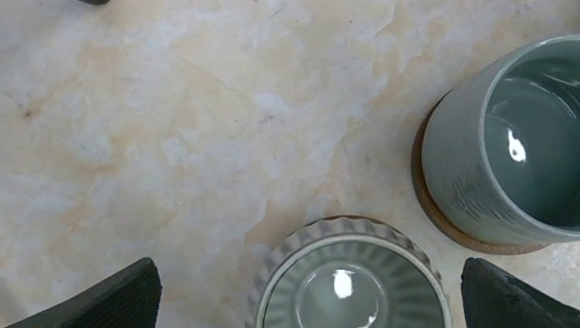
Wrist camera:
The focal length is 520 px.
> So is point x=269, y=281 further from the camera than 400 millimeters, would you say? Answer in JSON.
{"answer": false}
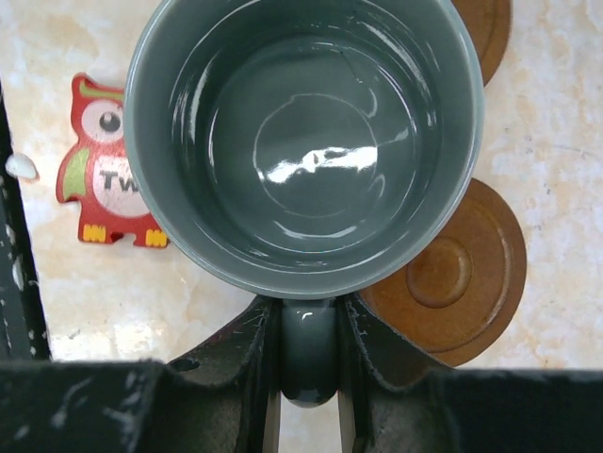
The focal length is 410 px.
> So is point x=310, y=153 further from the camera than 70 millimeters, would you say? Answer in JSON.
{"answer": true}
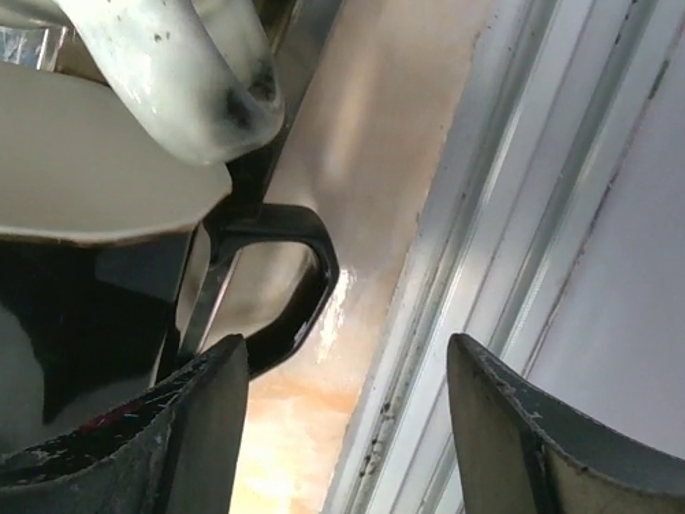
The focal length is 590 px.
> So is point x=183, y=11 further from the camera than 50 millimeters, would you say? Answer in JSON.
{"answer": true}
